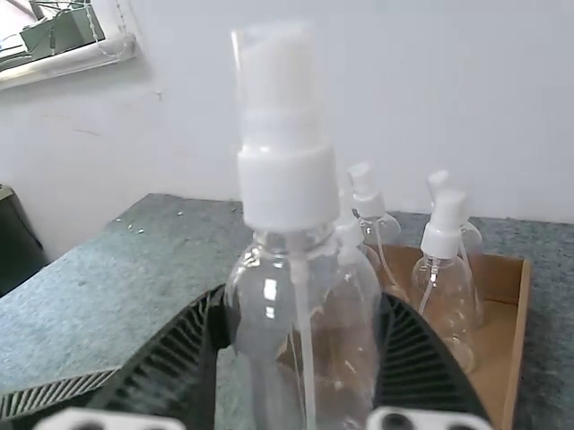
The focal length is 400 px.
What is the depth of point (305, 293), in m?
0.10
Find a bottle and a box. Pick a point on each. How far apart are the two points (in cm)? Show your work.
Bottle: at (443, 291), depth ~ 32.8 cm
Box: at (495, 380), depth ~ 34.0 cm
Offset across the image ~ 9.0 cm
Depth offset = 34.0 - 32.8 = 1.2 cm
Total distance = sqrt(offset across the image**2 + depth offset**2) = sqrt(9.0**2 + 1.2**2) = 9.1 cm
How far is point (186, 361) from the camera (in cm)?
9.4
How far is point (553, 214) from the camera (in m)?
0.51
